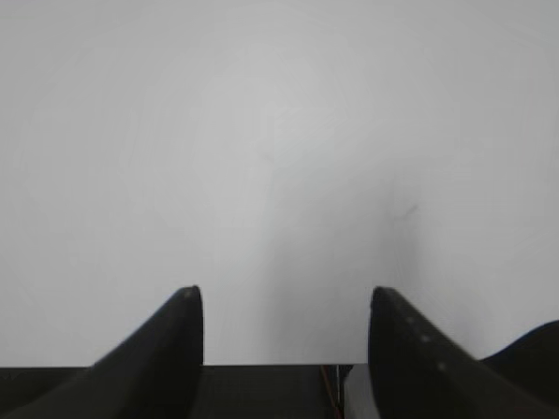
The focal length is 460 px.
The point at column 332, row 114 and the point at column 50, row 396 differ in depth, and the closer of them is the point at column 50, row 396.
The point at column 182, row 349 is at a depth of 3.9 in.
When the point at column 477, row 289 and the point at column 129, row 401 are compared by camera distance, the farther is the point at column 477, row 289.
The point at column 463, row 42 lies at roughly 10.5 in from the camera.
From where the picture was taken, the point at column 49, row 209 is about 11.6 in away.
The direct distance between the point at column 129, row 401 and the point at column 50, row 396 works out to 0.5 in.
